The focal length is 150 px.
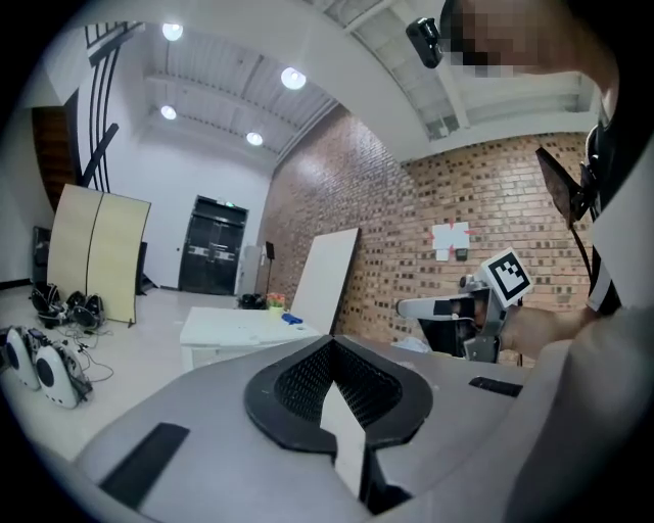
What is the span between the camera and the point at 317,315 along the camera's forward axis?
1.724 m

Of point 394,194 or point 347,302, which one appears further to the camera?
point 347,302

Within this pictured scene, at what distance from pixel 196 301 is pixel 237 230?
285.7 centimetres

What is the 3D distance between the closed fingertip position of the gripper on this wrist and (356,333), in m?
1.727

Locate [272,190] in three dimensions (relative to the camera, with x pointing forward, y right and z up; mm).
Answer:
(5265, -2171, 2601)

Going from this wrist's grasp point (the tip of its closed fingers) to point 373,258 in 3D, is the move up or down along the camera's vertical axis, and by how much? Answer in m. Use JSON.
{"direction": "up", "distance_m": 0.068}

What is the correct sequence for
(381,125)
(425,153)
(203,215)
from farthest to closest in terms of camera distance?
(203,215) → (425,153) → (381,125)

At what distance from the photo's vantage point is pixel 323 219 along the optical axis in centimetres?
247.0

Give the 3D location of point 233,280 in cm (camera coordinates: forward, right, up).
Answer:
(501.4, -350.2, -72.8)

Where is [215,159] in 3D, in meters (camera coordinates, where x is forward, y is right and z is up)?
(4.274, -4.223, 3.679)

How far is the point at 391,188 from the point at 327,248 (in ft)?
3.606

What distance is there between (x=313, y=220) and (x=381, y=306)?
6.229 feet

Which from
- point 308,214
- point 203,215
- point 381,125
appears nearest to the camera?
point 381,125

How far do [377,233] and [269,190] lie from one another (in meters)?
5.600

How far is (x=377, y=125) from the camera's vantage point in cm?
110.5

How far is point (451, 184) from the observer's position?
1.105 metres

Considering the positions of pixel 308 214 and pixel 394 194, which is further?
pixel 308 214

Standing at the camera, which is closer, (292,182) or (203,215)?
(292,182)

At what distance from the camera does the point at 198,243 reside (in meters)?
4.259

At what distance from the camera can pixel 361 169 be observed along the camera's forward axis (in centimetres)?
199.7

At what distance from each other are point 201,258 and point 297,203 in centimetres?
394.8

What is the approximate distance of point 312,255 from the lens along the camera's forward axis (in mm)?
2301

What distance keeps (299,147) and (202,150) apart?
3.690 meters

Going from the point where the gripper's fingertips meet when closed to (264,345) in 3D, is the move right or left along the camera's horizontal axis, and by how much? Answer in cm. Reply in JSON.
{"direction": "left", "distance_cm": 34.5}

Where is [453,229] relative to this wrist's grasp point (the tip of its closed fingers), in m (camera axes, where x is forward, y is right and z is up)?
(0.967, 1.008, 0.311)

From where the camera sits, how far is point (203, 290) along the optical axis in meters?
4.341

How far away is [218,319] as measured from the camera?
86.8cm
